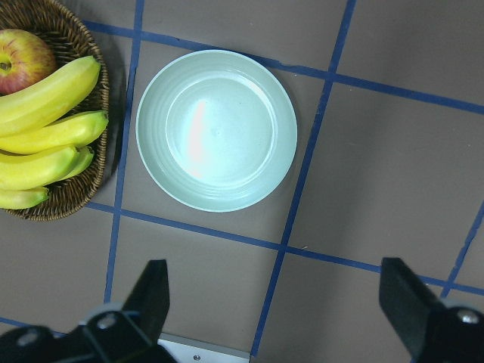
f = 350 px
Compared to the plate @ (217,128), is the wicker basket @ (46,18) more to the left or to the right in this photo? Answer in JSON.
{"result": "left"}
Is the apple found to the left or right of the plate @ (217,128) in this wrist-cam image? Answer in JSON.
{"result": "left"}
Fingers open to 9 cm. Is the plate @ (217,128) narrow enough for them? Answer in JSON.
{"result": false}
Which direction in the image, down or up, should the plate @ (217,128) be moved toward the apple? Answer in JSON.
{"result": "up"}
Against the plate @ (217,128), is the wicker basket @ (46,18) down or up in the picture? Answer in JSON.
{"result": "up"}
